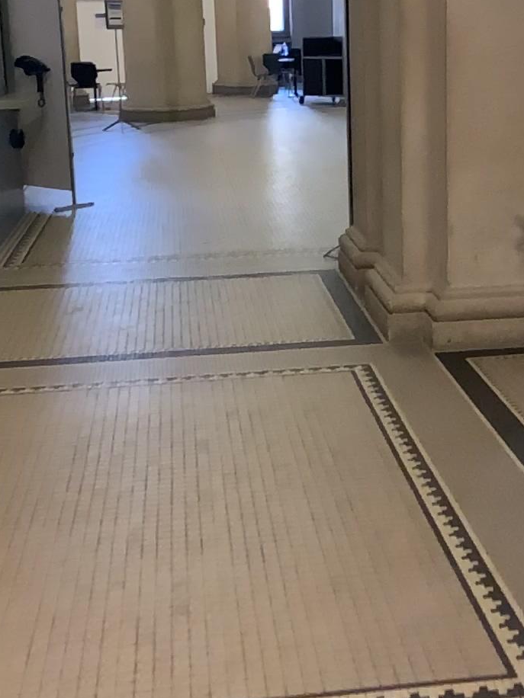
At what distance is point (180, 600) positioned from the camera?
334 cm

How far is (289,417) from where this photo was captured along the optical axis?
4714 mm

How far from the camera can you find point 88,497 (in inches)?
160

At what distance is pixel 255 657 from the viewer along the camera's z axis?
3038mm

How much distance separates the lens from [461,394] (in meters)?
4.91

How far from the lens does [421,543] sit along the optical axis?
360cm
